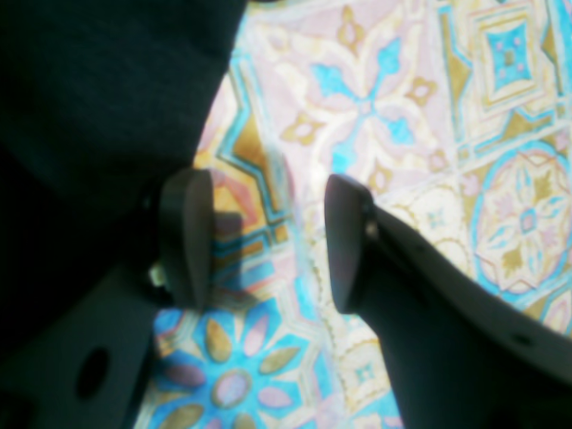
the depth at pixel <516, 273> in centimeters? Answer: 19.5 cm
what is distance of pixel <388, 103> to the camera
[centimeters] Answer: 14.8 cm
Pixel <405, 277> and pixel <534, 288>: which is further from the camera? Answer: pixel <534, 288>
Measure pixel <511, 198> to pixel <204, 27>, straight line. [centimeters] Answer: 17.7 cm
